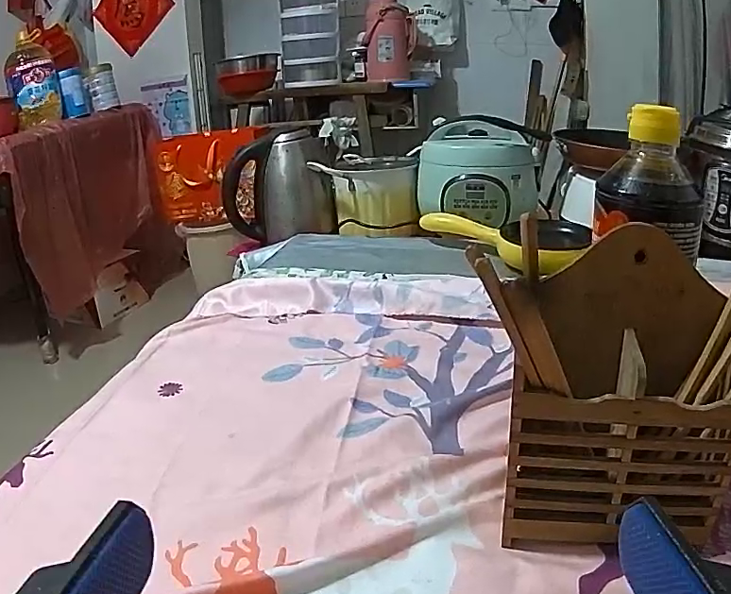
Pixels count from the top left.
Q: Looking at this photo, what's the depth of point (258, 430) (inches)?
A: approximately 19 inches
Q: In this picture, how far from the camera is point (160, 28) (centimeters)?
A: approximately 222 centimeters
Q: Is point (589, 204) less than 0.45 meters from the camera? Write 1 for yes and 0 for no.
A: 0
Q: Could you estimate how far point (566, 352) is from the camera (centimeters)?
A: approximately 35 centimeters
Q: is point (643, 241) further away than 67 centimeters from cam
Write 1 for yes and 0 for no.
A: 0
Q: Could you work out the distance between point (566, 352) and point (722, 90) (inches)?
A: approximately 72 inches
